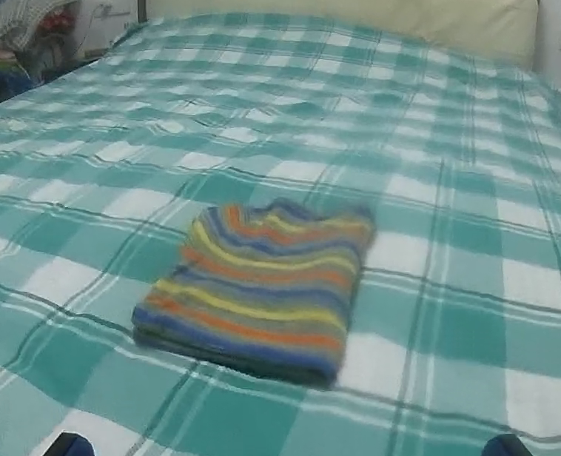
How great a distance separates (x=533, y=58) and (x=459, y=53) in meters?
0.443

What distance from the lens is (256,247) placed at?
0.512 meters

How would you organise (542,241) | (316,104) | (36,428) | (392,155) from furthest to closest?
(316,104) → (392,155) → (542,241) → (36,428)

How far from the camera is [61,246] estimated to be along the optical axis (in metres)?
0.523

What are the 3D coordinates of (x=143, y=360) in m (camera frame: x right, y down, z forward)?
(-0.117, 0.109, 0.365)

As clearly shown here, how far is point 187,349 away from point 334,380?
127 millimetres

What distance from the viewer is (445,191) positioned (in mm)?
646

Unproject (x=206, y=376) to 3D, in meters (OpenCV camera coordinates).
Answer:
(-0.060, 0.118, 0.351)

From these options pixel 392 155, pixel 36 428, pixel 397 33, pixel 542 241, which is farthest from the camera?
pixel 397 33

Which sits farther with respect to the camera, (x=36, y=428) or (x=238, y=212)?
(x=238, y=212)

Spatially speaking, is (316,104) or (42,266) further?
(316,104)

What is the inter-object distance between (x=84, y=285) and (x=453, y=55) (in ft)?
4.697

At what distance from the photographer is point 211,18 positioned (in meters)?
1.658

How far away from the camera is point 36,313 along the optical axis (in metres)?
0.415

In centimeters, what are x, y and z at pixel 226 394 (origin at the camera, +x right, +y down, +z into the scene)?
(-4.2, 12.7, 33.6)

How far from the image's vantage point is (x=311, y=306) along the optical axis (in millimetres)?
425

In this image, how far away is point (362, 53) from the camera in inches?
56.52

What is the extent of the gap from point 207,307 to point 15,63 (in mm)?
2082

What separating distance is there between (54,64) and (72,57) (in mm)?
121

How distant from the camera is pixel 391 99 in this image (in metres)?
1.183

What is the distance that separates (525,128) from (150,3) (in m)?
1.606

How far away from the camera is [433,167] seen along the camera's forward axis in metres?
0.725

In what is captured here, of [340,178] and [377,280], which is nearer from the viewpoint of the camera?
[377,280]
